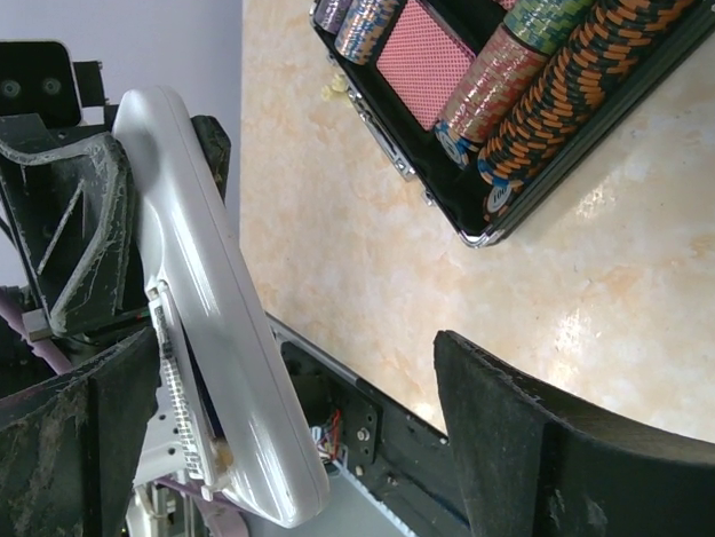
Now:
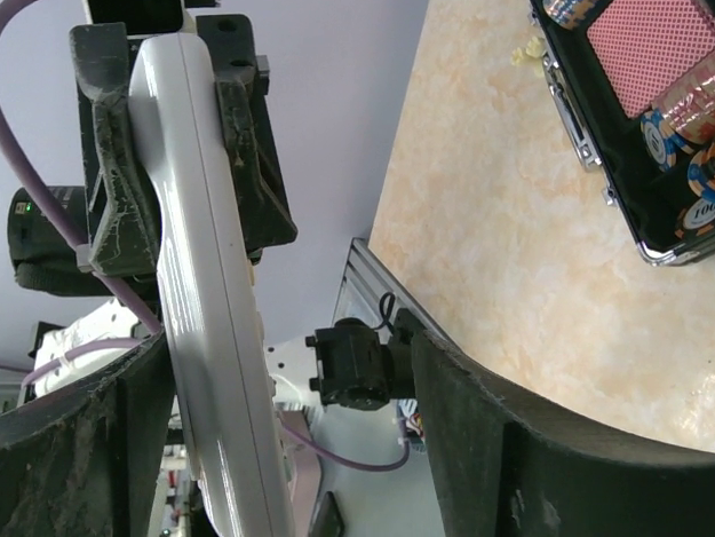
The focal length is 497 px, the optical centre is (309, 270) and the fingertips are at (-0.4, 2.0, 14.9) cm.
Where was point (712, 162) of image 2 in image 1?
[491, 155]
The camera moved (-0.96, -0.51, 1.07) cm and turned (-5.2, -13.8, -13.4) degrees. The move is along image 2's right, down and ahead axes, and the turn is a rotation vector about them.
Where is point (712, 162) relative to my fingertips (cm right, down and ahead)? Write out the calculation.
In image 1: (491, 155)
Lens distortion: small, but the shift is too small to rely on once the turn is undone
Depth ≈ 26.6 cm
Right of the camera ≈ 21.9 cm
Down from the camera ≈ -5.9 cm
From the fingertips = (right, down, depth) − fingertips = (21.9, -5.9, 26.6) − (-0.4, 2.0, 14.9) = (22.3, -7.9, 11.7) cm
Between the fingers? no
